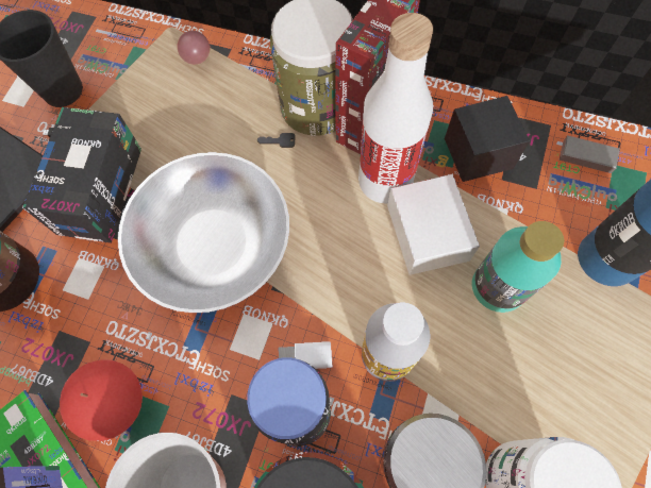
1. How far does the block at pixel (589, 154) sit from the key at pixel (281, 140) in cm?
About 33.5 centimeters.
2. What is the direct line distance between the bottle at pixel (518, 266) and point (185, 65) in cm?
About 46.6 centimeters.
3. What's the as-the-crow-flies distance from point (20, 72) to point (353, 147) in cm?
About 38.0 centimeters.
4. The block at pixel (589, 154): more than 120 centimeters from the lens or not?
No.
